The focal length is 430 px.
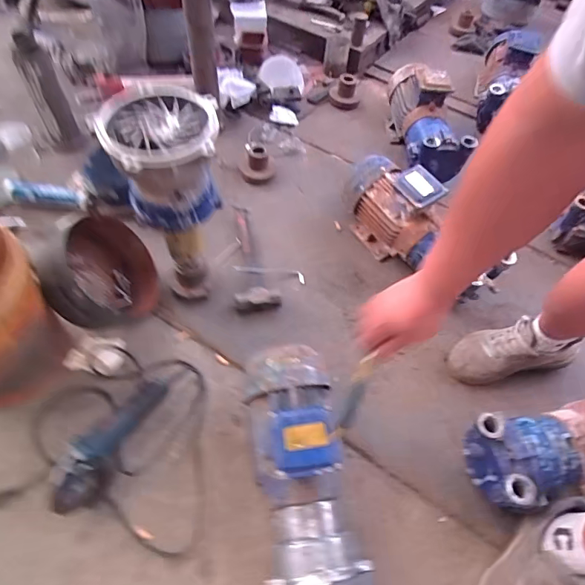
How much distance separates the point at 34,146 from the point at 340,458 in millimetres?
1368

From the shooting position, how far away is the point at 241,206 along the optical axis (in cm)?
132.9

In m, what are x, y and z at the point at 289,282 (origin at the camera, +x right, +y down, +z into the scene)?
(-0.009, -0.027, 1.166)

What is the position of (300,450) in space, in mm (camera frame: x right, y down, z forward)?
(13, 257, 696)

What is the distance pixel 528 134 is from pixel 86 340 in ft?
3.238

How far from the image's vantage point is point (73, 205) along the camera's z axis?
1292 millimetres

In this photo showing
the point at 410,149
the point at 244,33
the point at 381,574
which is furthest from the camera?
the point at 244,33

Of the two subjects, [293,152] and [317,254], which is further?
[293,152]

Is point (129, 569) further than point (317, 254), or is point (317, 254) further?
point (317, 254)

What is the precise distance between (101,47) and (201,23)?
714 mm

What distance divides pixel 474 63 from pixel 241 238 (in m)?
1.460

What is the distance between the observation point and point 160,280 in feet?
3.850

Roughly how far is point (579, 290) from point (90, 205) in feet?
4.155

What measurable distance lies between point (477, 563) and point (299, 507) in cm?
38.6

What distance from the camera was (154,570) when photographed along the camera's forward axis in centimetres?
77.1

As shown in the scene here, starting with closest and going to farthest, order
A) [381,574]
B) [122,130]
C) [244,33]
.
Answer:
[122,130]
[381,574]
[244,33]

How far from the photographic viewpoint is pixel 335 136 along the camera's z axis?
1.573 meters

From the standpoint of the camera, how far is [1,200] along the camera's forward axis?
1266mm

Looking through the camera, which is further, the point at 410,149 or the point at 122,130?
the point at 410,149

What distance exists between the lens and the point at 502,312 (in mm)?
1120

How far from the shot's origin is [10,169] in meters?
1.420

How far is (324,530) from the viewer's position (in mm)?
719

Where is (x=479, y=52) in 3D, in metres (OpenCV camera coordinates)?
(0.892, -1.148, 2.043)
